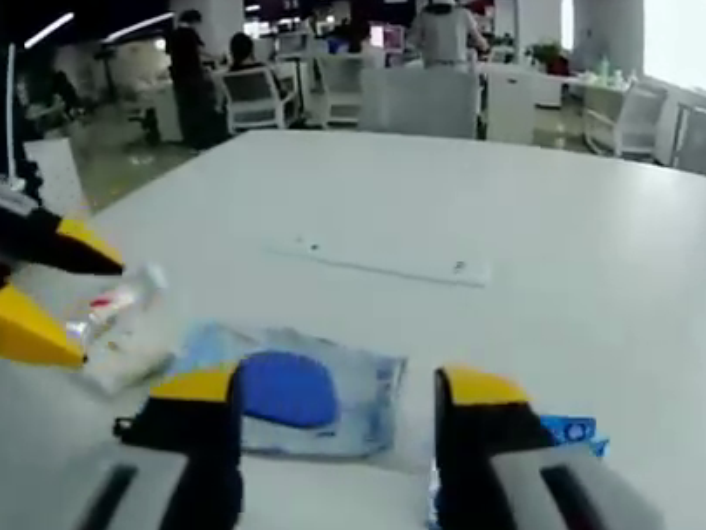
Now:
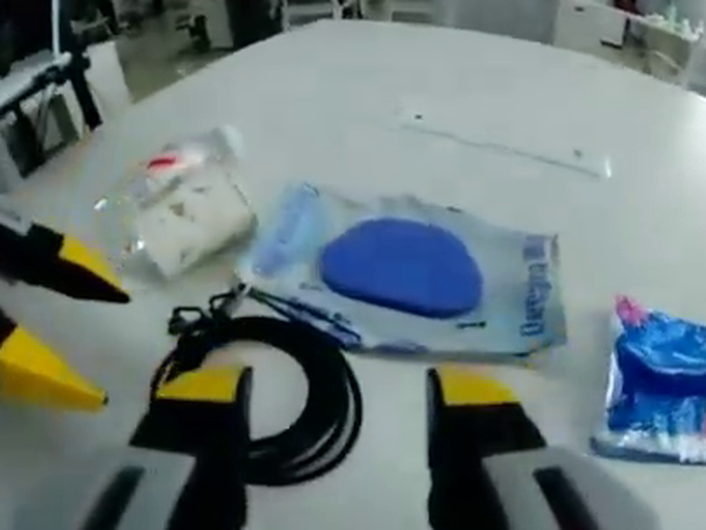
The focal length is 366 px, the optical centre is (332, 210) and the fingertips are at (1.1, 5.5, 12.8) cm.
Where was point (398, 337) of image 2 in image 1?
[270, 442]
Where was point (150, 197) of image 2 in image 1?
[93, 331]
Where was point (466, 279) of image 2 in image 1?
[325, 399]
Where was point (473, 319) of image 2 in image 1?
[327, 430]
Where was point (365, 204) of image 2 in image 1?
[254, 338]
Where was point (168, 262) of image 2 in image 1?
[108, 383]
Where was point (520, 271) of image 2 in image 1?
[370, 391]
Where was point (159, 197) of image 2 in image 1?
[100, 332]
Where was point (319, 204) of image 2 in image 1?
[219, 340]
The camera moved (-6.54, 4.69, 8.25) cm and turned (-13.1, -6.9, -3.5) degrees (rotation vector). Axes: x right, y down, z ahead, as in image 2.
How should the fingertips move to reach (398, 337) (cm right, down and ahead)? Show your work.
Match in image 1: (270, 442)
Lens distortion: too large to triangulate
Depth by eye: about 20.1 cm
Right of the camera: about 3.8 cm
Down from the camera: about 7.4 cm
From the fingertips = (right, down, depth) - fingertips = (3.8, 7.4, 20.1) - (1.1, 5.5, 12.8) = (2.7, 1.9, 7.3) cm
Between the fingers? no
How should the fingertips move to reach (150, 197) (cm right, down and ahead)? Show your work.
Match in image 1: (93, 331)
Lens distortion: too large to triangulate
Depth by eye: about 26.3 cm
Right of the camera: about -14.3 cm
Down from the camera: about -1.0 cm
From the fingertips = (right, down, depth) - fingertips = (-14.3, -1.0, 26.3) - (1.1, 5.5, 12.8) = (-15.4, -6.5, 13.5) cm
Between the fingers? no
